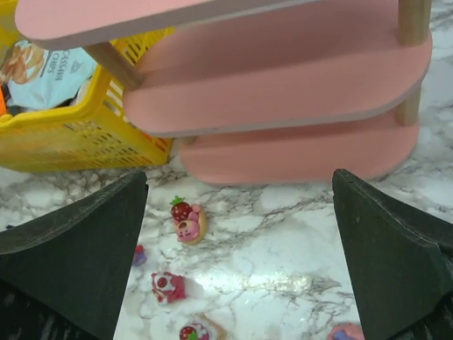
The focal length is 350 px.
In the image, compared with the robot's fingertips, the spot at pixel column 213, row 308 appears lower.
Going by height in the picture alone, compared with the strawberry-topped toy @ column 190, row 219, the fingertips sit higher.
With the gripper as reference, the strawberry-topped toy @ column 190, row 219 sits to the left.
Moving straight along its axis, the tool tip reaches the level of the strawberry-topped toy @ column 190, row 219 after 0.160 metres.
